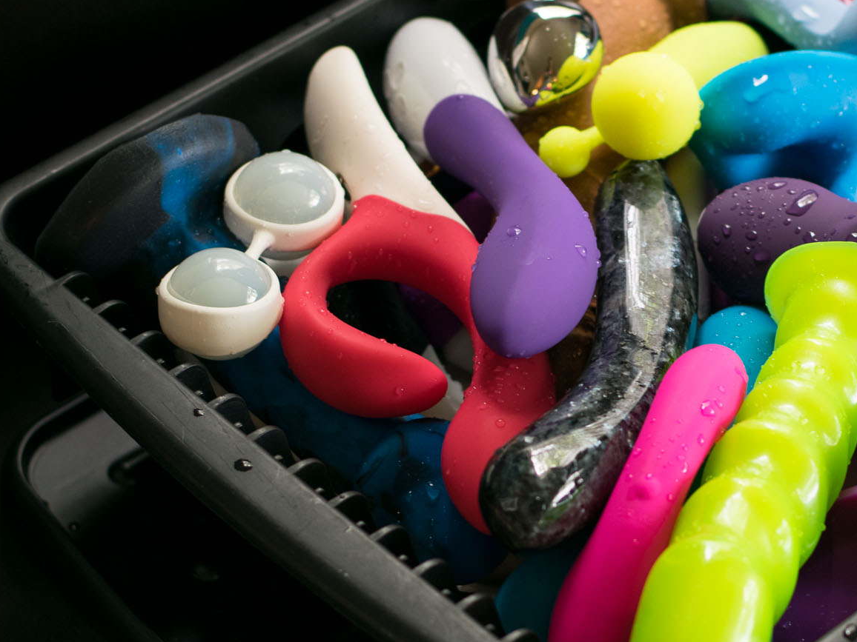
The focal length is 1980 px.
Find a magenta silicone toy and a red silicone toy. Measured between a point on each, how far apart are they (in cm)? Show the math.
Magenta silicone toy: pixel (644, 513), depth ≈ 59.6 cm
Red silicone toy: pixel (398, 368), depth ≈ 63.8 cm
Offset across the image ≈ 9.1 cm
Depth offset = 63.8 - 59.6 = 4.2 cm
Straight-line distance = sqrt(offset across the image^2 + depth offset^2) = sqrt(9.1^2 + 4.2^2) = 10.0 cm
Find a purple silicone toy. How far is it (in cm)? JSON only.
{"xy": [815, 218], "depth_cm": 66.4}
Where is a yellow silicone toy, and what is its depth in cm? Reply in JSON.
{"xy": [772, 477], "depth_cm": 58.8}
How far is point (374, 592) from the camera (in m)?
0.580
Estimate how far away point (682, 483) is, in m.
0.599
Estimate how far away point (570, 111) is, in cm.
74.9
